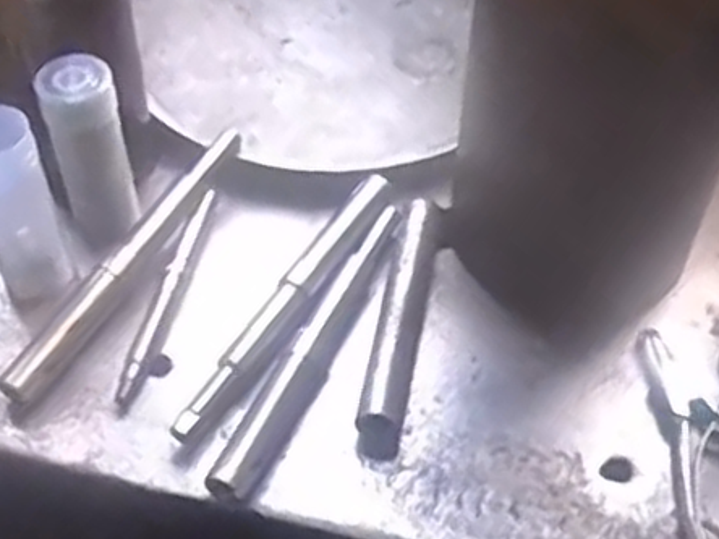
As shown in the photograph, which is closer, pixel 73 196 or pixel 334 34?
pixel 73 196

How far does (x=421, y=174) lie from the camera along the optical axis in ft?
1.971

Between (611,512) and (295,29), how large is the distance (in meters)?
0.352

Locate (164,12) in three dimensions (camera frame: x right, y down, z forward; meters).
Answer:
(-0.122, -0.161, 0.684)

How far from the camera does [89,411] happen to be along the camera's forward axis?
51.5 centimetres

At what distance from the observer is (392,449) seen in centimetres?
50.8

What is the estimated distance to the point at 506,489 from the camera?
49.1cm

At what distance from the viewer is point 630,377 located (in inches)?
20.94

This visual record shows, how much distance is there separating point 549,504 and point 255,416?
0.458 feet

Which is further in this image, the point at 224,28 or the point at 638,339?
the point at 224,28

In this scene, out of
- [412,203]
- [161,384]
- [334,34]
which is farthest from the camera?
[334,34]

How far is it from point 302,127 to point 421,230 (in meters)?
0.103

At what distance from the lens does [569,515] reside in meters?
0.483

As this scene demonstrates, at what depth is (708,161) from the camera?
1.710 feet

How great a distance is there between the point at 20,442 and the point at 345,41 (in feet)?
1.007

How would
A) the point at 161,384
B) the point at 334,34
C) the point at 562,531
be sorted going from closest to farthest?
the point at 562,531, the point at 161,384, the point at 334,34

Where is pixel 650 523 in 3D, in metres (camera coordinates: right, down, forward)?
(0.130, 0.114, 0.481)

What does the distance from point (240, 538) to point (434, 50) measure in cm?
36.7

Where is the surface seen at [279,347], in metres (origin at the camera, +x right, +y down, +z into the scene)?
(-0.039, 0.037, 0.525)

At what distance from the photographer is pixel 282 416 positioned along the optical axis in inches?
19.70

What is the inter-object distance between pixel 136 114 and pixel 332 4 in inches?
6.06

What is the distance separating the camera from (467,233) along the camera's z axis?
58.8 centimetres

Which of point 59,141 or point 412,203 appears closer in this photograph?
point 59,141
